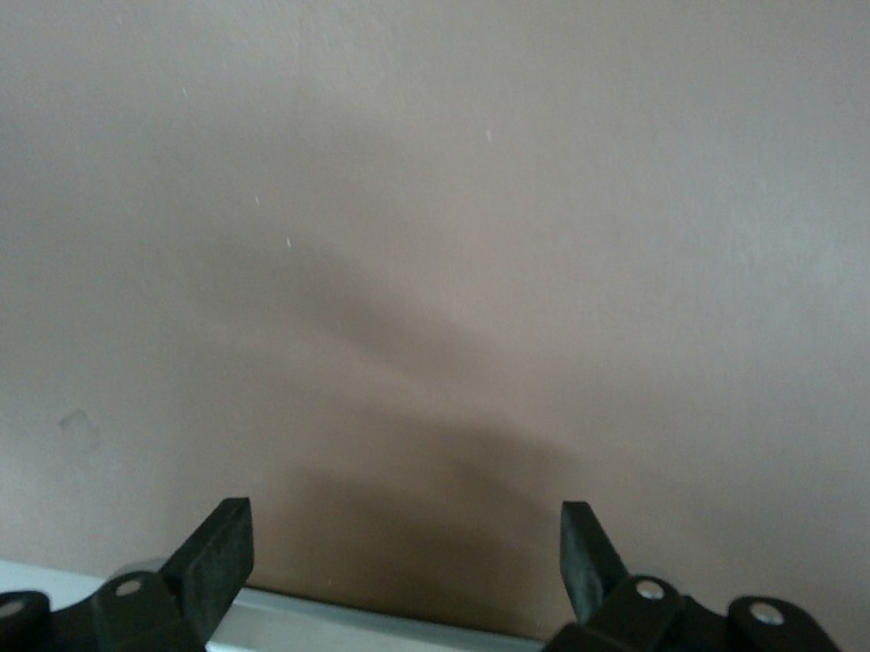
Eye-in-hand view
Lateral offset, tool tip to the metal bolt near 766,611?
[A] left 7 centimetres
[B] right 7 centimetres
[B] right 7 centimetres
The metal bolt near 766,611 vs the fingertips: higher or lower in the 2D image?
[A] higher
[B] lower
[B] lower
